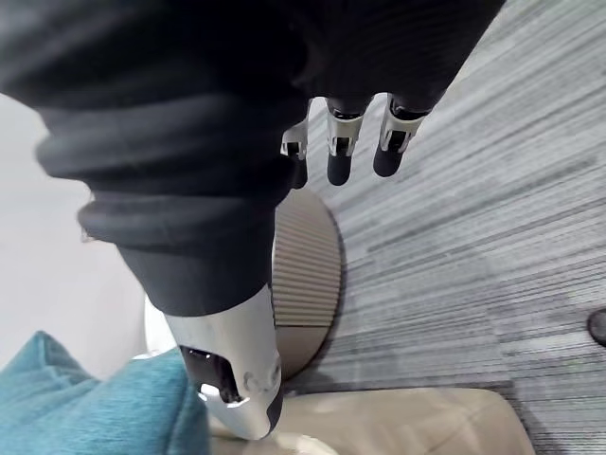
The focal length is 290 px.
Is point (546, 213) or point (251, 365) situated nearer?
point (251, 365)

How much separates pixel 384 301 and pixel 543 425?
1.056ft

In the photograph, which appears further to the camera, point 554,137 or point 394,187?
point 394,187

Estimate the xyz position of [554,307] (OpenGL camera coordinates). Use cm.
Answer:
(42.1, -11.2, -46.2)

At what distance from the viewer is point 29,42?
0.04 m

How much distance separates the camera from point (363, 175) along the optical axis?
78.9cm

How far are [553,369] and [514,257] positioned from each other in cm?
18.6

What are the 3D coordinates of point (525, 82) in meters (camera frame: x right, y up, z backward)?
(0.450, 0.304, -0.555)

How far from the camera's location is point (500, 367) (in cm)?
49.2

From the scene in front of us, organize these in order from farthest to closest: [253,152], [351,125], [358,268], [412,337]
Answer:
1. [358,268]
2. [412,337]
3. [351,125]
4. [253,152]

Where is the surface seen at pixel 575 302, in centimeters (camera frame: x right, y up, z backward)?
(44.1, -10.2, -44.5)

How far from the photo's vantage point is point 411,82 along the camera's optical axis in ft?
0.26

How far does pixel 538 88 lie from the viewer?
0.54m

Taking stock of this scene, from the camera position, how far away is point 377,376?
634 mm

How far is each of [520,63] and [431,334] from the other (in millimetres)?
574

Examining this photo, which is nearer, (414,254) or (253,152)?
(253,152)

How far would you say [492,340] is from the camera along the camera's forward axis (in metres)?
0.51

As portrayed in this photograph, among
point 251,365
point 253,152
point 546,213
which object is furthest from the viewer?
point 546,213

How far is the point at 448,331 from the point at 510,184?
0.993 feet

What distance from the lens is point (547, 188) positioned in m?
0.50

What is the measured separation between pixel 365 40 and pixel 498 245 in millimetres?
596

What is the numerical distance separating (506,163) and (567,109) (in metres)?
0.12

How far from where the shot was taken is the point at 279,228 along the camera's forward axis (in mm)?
662
